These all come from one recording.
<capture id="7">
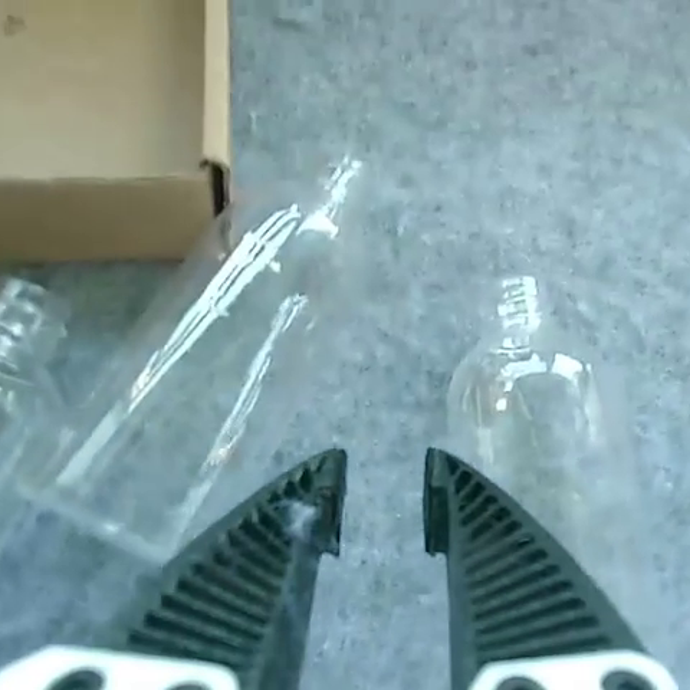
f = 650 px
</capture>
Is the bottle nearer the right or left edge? Left
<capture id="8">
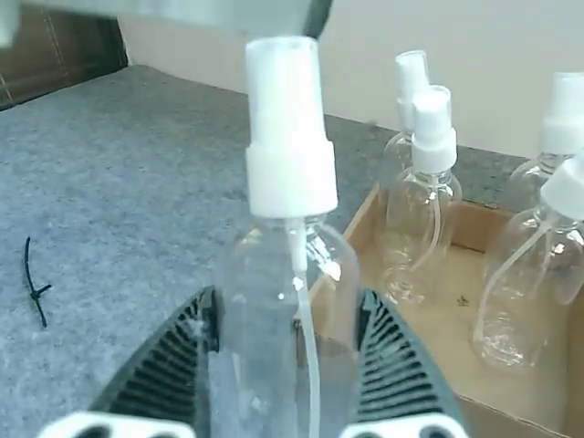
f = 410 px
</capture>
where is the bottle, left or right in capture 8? Right
